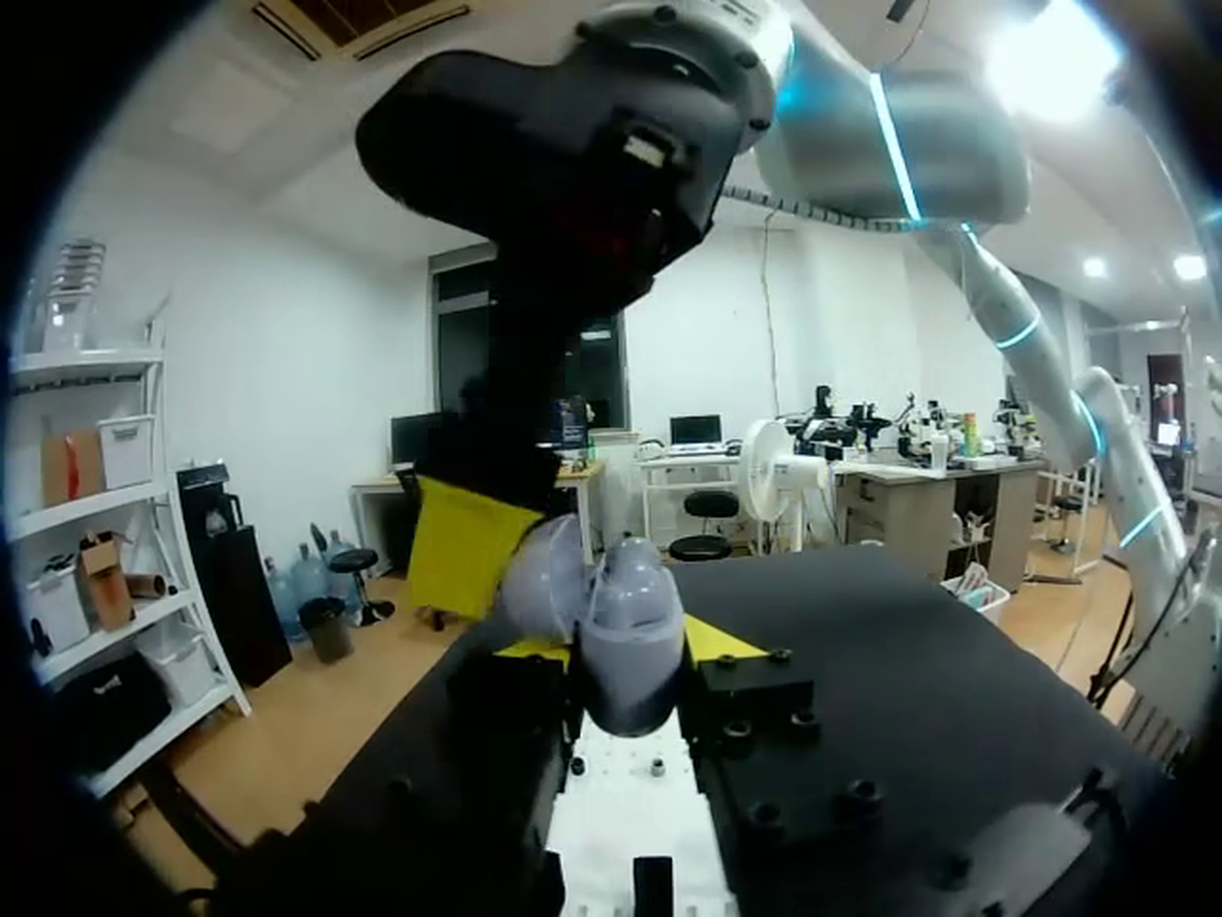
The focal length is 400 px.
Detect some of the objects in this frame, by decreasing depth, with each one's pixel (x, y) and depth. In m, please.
- computer monitor: [701, 428]; 2.626 m
- computer monitor: [407, 434]; 2.561 m
- black stool: [705, 505]; 2.032 m
- black stool: [356, 560]; 1.770 m
- black trash bin: [323, 621]; 1.366 m
- white electric fan: [774, 480]; 1.202 m

